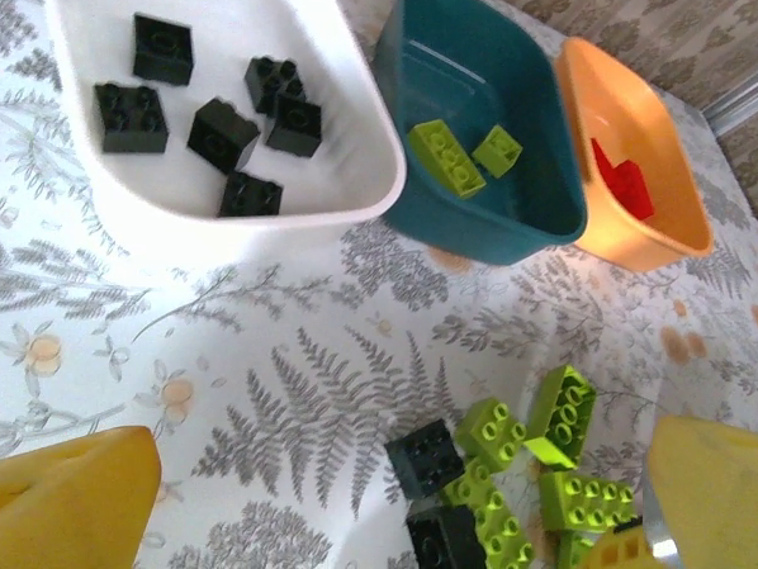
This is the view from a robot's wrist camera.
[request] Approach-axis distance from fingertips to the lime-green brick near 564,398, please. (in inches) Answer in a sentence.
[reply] Looking down the gripper's axis, the fingertips are behind the lime-green brick near 564,398 by 7.4in.
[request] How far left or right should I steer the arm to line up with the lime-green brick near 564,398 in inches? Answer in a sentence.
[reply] The arm's lateral step to align the jaws with the lime-green brick near 564,398 is 4.4in right.
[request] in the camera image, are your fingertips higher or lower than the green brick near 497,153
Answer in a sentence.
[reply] In the camera image, the fingertips appear lower than the green brick near 497,153.
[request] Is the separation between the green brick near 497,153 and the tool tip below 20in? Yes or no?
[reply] Yes
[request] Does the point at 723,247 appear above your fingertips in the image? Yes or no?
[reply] Yes.
